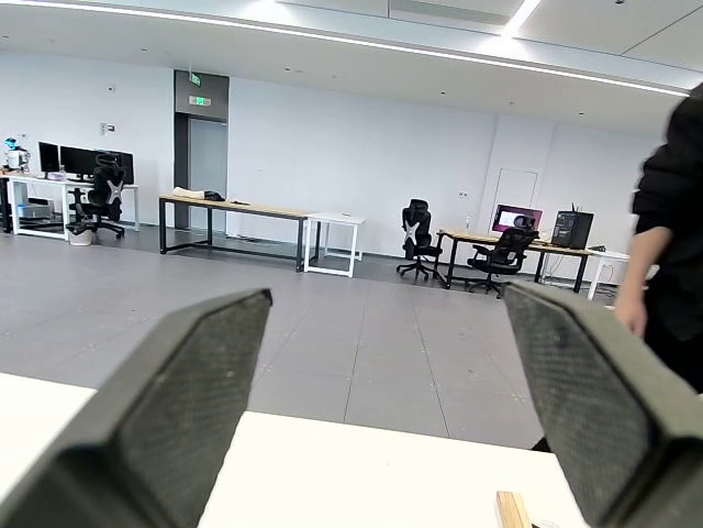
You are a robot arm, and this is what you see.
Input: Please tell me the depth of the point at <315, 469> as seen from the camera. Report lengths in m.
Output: 0.367 m.
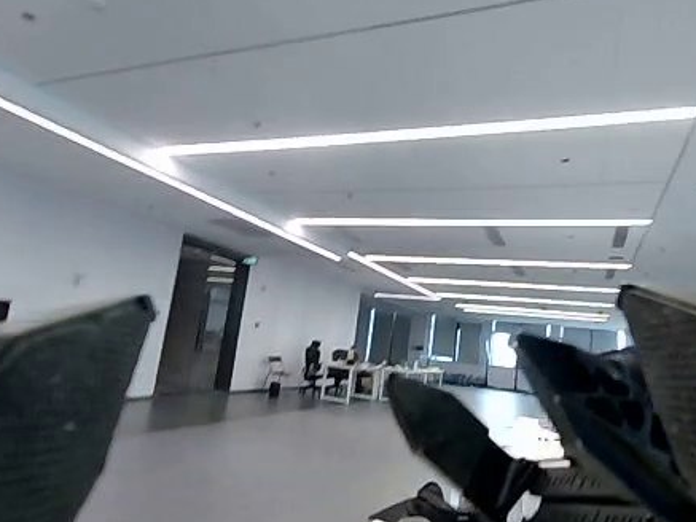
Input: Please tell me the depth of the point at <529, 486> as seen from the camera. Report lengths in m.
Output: 0.191 m.
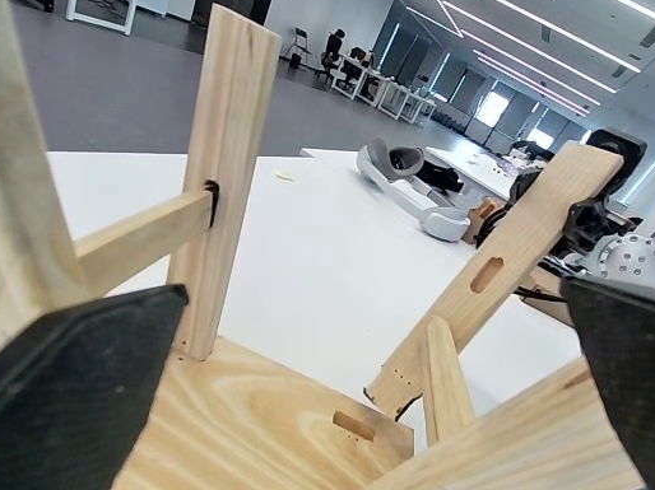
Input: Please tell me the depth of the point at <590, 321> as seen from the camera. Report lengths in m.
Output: 0.080 m.
